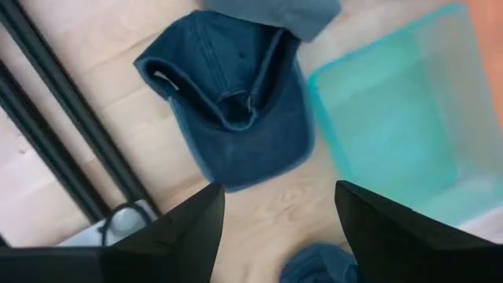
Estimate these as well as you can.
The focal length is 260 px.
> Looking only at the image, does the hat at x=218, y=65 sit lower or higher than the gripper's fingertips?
higher
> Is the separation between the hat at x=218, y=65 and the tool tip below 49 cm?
yes
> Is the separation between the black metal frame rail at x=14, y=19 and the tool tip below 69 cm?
yes
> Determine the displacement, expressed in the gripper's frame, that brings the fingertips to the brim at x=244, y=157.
left by 2.3 cm; down by 6.9 cm; forward by 19.6 cm
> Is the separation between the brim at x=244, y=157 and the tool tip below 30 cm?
yes
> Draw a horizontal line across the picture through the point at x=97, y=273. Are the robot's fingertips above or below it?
above
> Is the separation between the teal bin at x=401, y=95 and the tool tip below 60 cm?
yes
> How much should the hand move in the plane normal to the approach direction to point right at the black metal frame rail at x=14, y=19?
left by 27.6 cm; up by 9.0 cm
